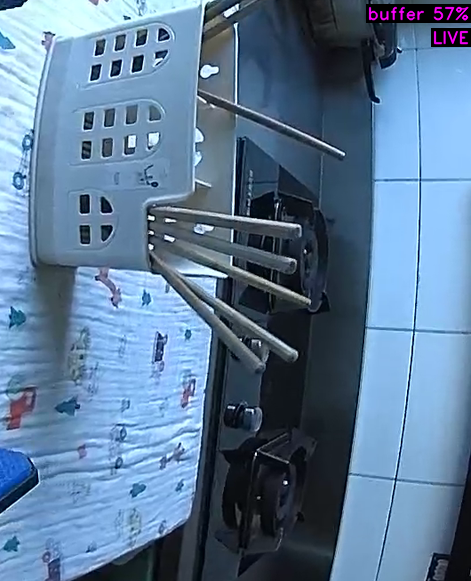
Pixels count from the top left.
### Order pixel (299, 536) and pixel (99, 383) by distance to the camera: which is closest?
Pixel (99, 383).

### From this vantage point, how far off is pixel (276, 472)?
~36.5 inches.

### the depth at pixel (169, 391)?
~24.5 inches.

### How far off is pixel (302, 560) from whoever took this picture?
~45.8 inches.

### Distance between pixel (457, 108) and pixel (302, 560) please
~42.9 inches.

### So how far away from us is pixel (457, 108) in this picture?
~44.8 inches.

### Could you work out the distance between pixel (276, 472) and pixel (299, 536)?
~14.0 inches.

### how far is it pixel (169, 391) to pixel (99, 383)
~5.3 inches.

